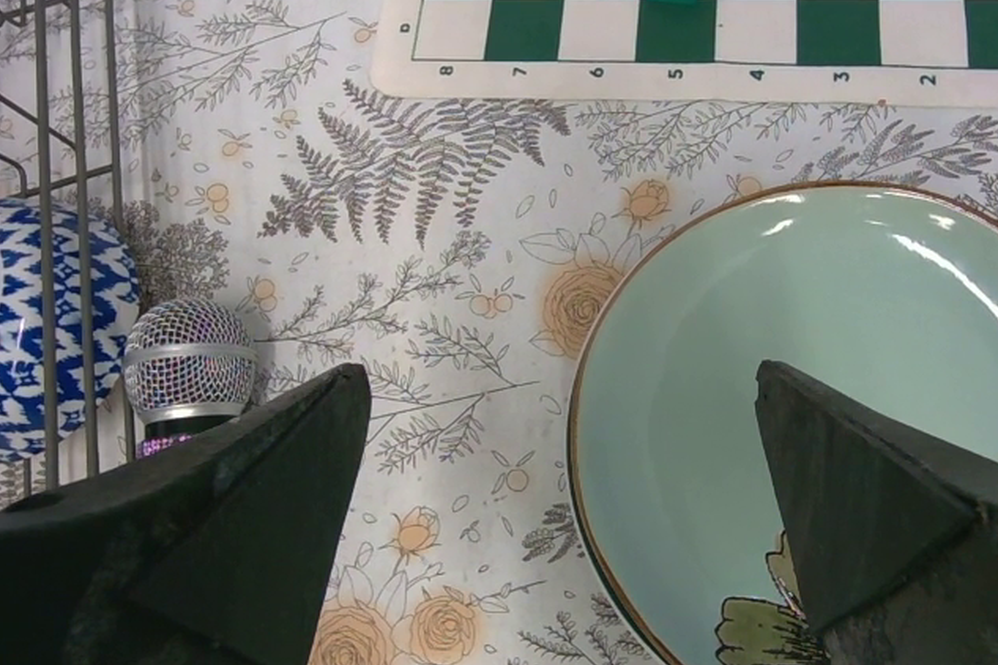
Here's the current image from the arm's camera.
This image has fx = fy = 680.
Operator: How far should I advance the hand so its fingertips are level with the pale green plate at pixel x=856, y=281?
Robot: 10.4 cm
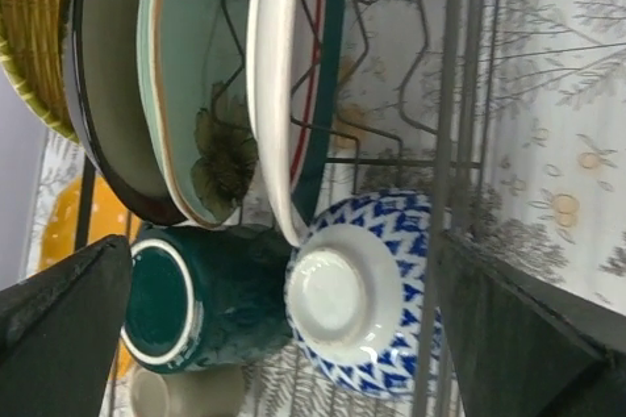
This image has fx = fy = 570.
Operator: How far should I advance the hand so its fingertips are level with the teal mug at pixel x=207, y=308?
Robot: 5.6 cm
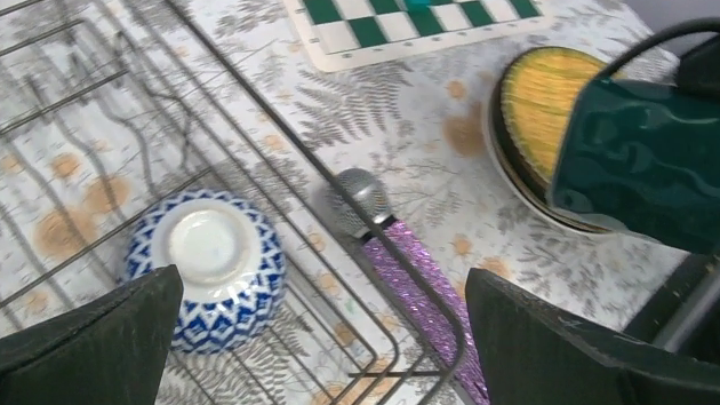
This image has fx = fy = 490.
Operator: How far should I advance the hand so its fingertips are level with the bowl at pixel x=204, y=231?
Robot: 10.7 cm
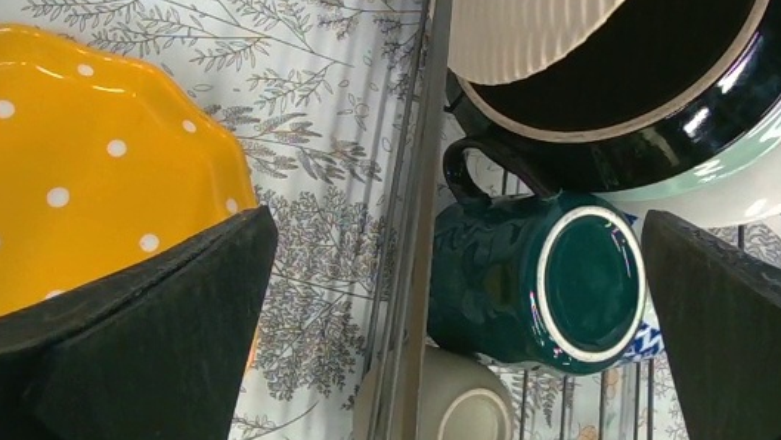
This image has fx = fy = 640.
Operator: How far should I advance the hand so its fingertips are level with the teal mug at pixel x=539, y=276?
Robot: 4.8 cm
